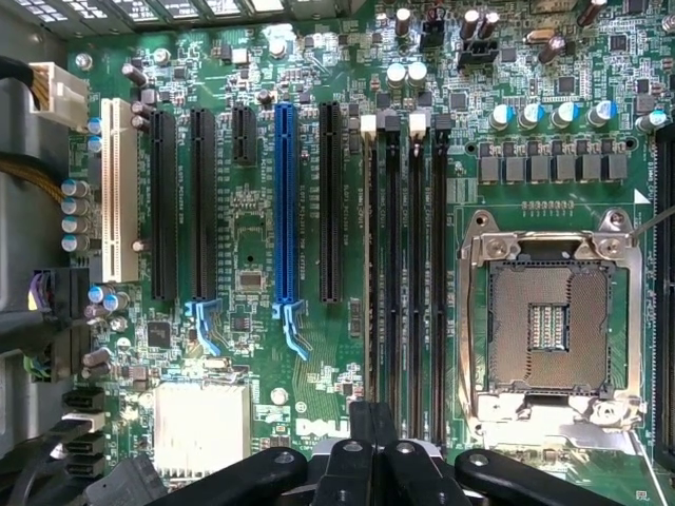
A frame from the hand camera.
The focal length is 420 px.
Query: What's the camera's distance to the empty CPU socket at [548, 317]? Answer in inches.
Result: Roughly 7.2 inches.
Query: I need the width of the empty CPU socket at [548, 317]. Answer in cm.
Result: My estimate is 4.9 centimetres.
